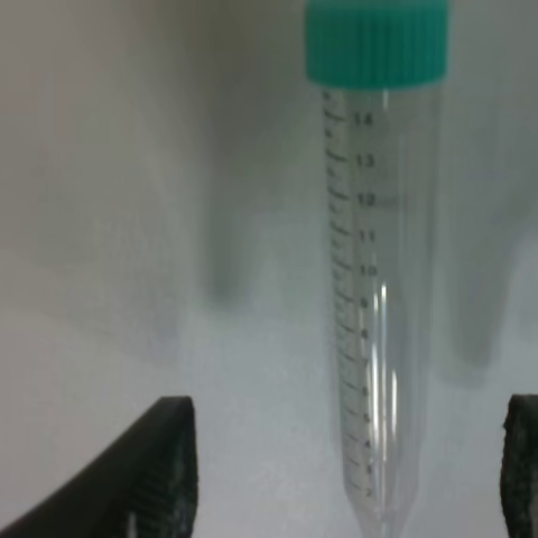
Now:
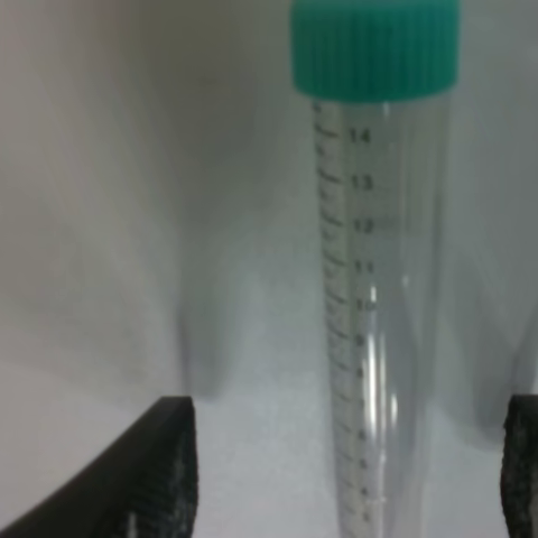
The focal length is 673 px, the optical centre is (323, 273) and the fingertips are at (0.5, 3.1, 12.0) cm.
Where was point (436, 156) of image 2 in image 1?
[431, 142]
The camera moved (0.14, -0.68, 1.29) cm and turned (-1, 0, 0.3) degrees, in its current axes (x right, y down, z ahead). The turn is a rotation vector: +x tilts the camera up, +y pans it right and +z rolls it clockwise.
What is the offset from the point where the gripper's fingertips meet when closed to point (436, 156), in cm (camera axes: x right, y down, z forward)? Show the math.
In image 1: (431, 142)
Lens distortion: small
Without the rotation = (431, 142) rotated by (1, 0, -0.3) degrees = (431, 129)
Shift in y = 129 − 156 = -27 px
Pixels from centre = 129 − 273 = -144 px
Depth = (focal length × move down − pixels from centre × move ahead) ÷ shift = (673 × (-0.68) − (-144) × 1.29) ÷ (-27) = (-457.64 − (-185.76)) ÷ (-27) = -271.88 ÷ (-27) = 10.1 cm
Right of the camera = (x − centre x) × depth ÷ focal length = (436 − 323) × 10.1 ÷ 673 = 1.7 cm
Down from the camera = (y − centre y) × depth ÷ focal length = (156 − 273) × 10.1 ÷ 673 = -1.8 cm
Offset = (right, down, depth) − fingertips = (1.7, -1.8, 10.1) − (0.5, 3.1, 12.0) = (1.2, -4.9, -1.9) cm
Between the fingers? no
